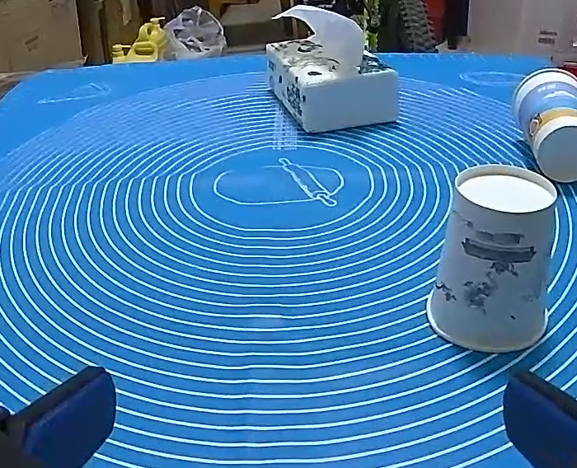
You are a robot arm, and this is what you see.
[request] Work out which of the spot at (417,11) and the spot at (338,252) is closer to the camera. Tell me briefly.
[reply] The spot at (338,252) is closest.
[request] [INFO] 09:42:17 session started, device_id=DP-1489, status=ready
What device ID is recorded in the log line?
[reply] The device ID is DP-1489.
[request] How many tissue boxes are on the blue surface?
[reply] There is one tissue box.
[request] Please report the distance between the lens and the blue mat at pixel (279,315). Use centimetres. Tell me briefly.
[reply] 32.8 centimetres, roughly.
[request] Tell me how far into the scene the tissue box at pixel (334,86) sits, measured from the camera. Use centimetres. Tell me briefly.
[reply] It's 50.4 centimetres away.
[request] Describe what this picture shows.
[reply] A gripper's two dark fingertips reach over a blue mat with white rings, on which there are an upside-down paper cup, another paper cup lying on its side and a tissue box.
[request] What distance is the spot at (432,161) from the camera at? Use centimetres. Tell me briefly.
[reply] 47.3 centimetres from the camera.
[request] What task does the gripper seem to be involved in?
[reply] Handling paper cups
